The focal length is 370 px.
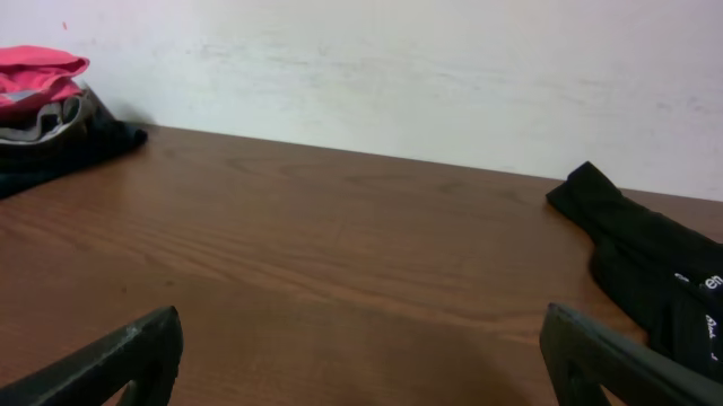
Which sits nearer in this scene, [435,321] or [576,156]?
[435,321]

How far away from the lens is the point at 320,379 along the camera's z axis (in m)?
0.264

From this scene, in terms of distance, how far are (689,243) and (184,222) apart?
0.568 m

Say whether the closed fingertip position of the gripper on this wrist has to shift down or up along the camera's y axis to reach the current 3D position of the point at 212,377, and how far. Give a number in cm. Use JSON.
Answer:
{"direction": "down", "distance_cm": 9.2}

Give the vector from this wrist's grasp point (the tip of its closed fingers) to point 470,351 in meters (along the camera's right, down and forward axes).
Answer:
(0.090, 0.085, 0.197)

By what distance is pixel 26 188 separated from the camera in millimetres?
469

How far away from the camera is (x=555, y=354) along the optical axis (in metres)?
0.088

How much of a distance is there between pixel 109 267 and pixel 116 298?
0.048 meters

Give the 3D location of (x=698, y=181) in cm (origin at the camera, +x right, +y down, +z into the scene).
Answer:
(50.3, -3.0, 53.6)

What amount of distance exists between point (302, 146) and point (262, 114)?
90mm

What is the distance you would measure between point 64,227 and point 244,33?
0.378 metres

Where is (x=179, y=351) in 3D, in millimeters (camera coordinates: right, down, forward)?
(-47, 40, 96)

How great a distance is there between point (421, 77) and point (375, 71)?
7.2 cm

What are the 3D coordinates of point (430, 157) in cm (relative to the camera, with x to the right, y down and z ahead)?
(12.2, -7.4, 61.3)

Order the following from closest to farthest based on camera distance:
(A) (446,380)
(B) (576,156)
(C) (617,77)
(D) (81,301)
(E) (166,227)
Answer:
1. (A) (446,380)
2. (D) (81,301)
3. (E) (166,227)
4. (C) (617,77)
5. (B) (576,156)

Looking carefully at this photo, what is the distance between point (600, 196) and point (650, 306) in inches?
7.64

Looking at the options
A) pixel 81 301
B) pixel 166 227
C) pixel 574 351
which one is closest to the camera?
pixel 574 351

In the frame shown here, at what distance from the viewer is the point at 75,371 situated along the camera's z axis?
6.3cm

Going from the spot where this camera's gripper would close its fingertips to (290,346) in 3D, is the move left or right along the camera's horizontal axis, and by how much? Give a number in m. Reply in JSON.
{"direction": "left", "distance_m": 0.053}

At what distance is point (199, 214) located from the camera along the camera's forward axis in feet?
1.443

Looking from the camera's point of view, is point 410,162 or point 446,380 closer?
point 446,380

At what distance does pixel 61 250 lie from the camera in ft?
1.212

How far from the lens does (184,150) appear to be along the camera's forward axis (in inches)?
23.58

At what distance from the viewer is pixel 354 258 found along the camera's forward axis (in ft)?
1.264

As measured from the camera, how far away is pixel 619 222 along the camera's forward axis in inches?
17.12

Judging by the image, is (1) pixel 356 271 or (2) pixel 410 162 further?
(2) pixel 410 162

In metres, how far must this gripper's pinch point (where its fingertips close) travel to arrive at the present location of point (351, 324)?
0.226
